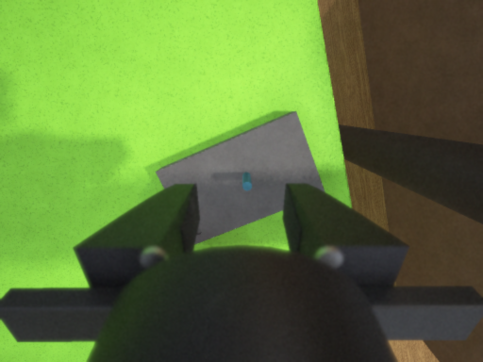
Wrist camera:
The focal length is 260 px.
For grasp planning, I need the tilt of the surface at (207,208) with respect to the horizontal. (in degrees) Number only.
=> 0
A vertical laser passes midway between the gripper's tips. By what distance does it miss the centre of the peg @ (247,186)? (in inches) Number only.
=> 1
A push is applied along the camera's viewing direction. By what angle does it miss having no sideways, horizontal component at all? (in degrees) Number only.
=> 15
